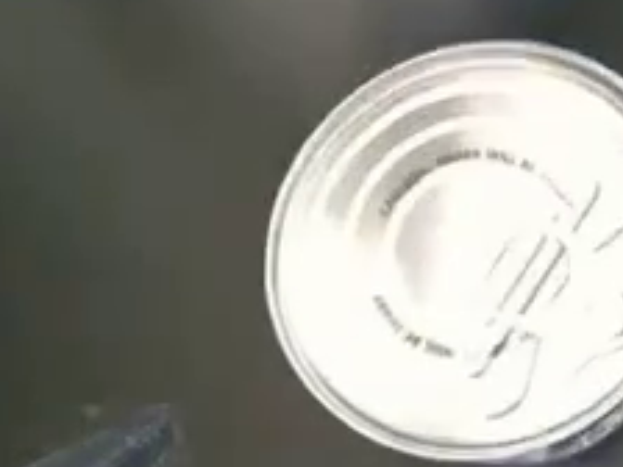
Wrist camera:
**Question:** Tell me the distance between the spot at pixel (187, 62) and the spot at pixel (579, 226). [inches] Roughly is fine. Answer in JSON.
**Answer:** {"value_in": 5}

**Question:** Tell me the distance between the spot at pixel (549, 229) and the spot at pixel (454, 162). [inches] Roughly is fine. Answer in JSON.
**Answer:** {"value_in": 1}

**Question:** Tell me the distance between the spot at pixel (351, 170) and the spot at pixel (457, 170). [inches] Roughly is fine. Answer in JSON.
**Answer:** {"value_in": 1}

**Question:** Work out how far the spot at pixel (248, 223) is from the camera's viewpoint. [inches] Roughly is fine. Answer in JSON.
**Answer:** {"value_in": 9}

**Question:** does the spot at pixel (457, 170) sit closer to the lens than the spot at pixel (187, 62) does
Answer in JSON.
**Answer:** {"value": true}

